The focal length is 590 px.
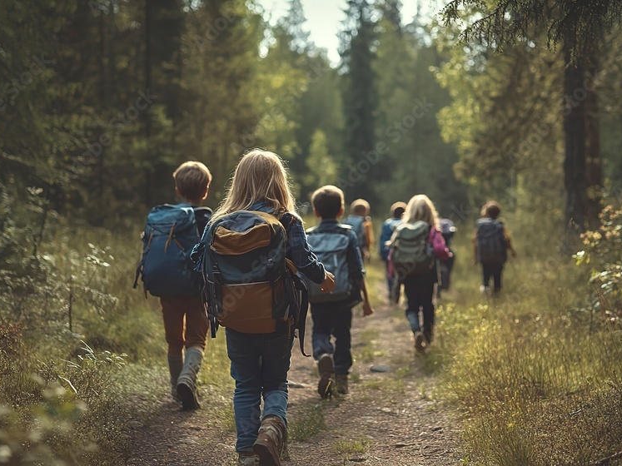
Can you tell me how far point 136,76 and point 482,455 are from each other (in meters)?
14.9

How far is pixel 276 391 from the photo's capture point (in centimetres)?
418

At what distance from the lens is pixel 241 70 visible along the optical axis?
1901cm

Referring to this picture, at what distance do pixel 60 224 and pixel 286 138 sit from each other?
92.3ft

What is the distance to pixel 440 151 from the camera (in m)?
37.5

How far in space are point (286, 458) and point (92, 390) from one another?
156 centimetres

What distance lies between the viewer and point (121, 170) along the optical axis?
1588 centimetres

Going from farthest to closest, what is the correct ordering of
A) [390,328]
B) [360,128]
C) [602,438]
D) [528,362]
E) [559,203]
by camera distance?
1. [360,128]
2. [559,203]
3. [390,328]
4. [528,362]
5. [602,438]

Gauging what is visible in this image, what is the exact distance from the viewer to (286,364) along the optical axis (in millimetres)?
4194

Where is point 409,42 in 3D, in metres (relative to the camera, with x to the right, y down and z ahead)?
(7.23, -13.99, 43.29)

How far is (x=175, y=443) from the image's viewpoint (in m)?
4.72

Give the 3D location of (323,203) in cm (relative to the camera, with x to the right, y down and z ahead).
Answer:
(13, -31, 620)

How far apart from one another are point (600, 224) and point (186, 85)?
1097 centimetres

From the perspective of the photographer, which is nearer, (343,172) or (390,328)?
(390,328)

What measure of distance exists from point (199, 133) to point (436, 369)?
38.9 ft

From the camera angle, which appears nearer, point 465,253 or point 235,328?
point 235,328

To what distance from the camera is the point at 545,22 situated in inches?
211

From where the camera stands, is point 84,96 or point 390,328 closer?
point 390,328

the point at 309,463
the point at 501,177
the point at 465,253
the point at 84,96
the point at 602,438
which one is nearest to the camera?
the point at 602,438

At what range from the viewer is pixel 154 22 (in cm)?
1623

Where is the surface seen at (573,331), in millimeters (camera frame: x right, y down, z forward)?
(2910, 1094, 6481)

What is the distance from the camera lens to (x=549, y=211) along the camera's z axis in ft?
54.6

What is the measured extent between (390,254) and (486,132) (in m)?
8.94
